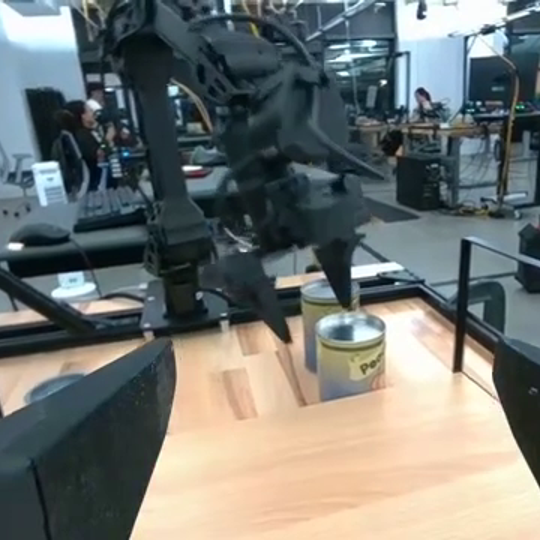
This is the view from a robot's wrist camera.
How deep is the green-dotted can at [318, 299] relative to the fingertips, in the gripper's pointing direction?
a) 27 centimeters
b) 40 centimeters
b) 40 centimeters
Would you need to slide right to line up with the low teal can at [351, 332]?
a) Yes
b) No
a) Yes
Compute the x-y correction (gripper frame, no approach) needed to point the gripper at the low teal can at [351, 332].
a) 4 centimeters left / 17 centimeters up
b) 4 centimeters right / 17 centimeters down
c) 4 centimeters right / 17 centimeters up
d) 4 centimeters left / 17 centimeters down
b) 4 centimeters right / 17 centimeters down
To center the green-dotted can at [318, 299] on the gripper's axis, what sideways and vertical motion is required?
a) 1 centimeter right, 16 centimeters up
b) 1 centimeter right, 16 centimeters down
b) 1 centimeter right, 16 centimeters down
